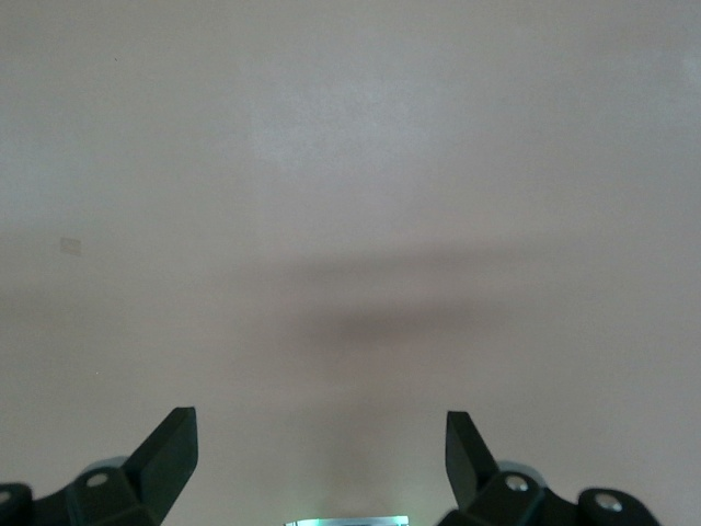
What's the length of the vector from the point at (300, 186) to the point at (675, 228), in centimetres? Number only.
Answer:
50.5
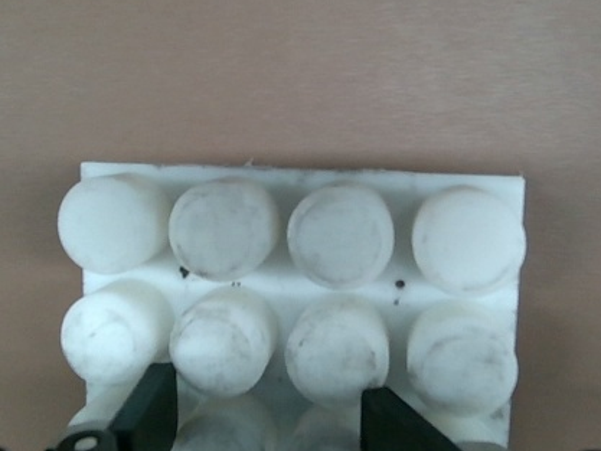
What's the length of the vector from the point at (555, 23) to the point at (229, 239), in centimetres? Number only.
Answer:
10.4
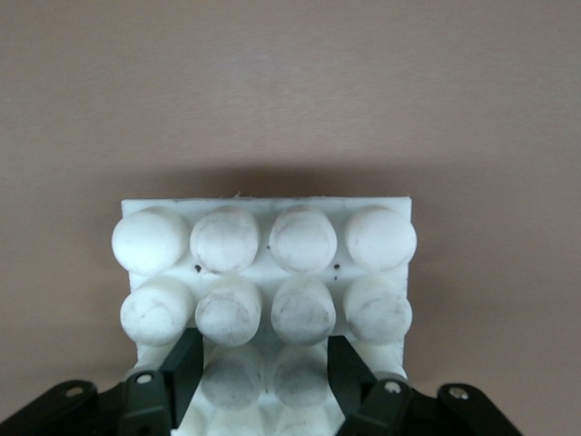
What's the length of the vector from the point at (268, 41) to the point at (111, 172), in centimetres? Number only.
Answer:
9.1
